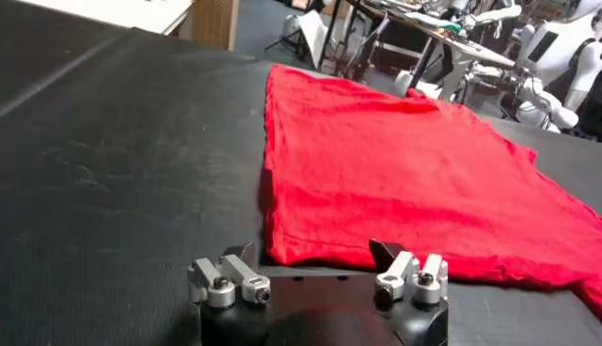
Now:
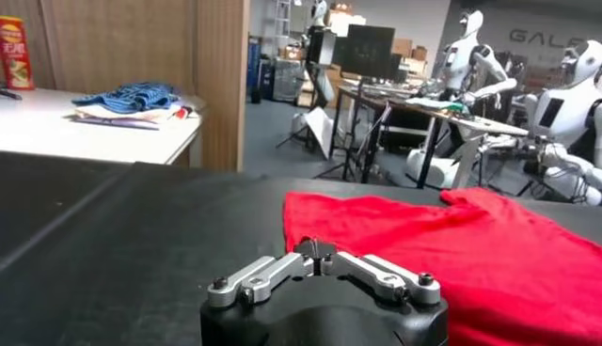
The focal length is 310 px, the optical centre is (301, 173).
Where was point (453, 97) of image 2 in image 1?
[454, 18]
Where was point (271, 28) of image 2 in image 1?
out of view
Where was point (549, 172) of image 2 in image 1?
[522, 106]
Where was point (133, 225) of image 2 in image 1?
[137, 79]
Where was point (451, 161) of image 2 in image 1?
[437, 86]
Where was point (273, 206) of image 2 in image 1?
[261, 84]
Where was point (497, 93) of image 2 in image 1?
[499, 20]
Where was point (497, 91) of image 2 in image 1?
[499, 18]
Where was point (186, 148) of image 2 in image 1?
[174, 29]
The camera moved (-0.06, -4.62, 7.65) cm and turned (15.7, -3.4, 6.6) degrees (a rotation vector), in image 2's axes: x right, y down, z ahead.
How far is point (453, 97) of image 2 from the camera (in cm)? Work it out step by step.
Match in image 1: (454, 18)
Lens distortion: small
Without the rotation = (454, 18) rotated by (-15.7, 3.4, -6.6) degrees = (448, 95)
Disparity in x = 448 - 453 = -5 px, too small to triangulate
Depth ≈ 255.6 cm
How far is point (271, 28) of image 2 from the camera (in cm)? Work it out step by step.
Match in image 1: out of view, so can't triangulate
Depth ≈ 653.2 cm
